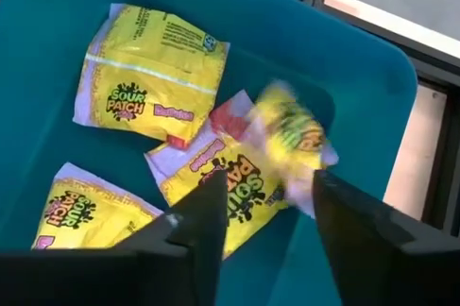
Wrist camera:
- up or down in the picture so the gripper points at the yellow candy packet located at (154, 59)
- Up
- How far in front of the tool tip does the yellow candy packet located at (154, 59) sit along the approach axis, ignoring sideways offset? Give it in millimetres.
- 91 mm
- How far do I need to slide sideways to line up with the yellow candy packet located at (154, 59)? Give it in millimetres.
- Left 68 mm
